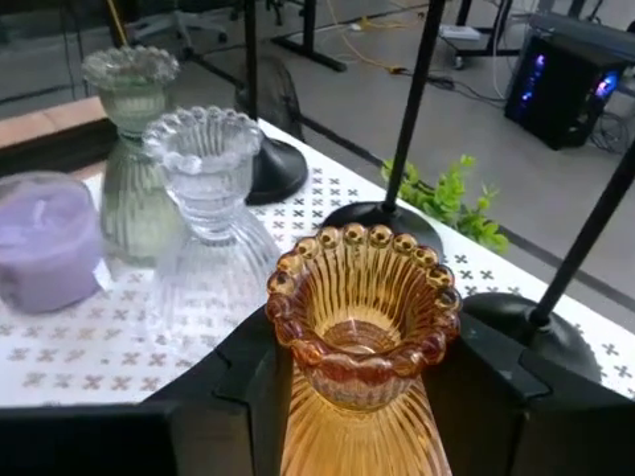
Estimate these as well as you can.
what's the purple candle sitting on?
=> the white surface with the dark cross pattern
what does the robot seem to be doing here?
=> picking up or placing glassware
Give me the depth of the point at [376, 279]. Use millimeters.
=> 101 millimeters.
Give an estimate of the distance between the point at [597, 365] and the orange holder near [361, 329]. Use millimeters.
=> I get 139 millimeters.
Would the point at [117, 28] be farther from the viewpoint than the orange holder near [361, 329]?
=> yep
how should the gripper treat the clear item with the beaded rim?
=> Grip it gently and set it down slowly, since it looks like glass and could chip or crack.
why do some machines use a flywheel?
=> It stores rotational energy and smooths out changes in speed.
